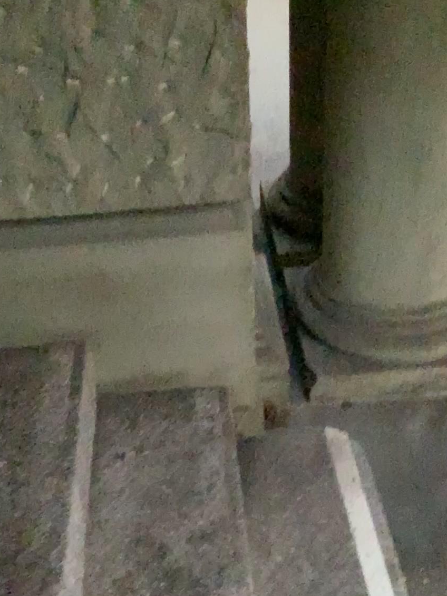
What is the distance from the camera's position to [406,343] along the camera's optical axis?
2330 millimetres

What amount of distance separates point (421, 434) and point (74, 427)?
3.25ft

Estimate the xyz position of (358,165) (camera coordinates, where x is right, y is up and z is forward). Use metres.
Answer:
(0.34, 0.33, 2.16)

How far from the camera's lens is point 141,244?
1.75 metres

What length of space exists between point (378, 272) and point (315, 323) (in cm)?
24

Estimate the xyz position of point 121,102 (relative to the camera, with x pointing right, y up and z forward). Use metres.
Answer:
(-0.19, 0.36, 1.56)

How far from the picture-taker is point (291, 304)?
96.5 inches

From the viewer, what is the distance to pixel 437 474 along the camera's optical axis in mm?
2073

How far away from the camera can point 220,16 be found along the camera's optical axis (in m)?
1.49

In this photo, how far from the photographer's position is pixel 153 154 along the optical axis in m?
1.63

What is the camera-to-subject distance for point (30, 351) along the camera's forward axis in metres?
1.83

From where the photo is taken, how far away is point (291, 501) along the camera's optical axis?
1835 mm

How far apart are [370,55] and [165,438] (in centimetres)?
99

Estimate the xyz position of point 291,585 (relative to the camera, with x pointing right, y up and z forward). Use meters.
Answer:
(0.14, -0.58, 1.65)

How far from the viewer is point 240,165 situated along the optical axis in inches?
66.2
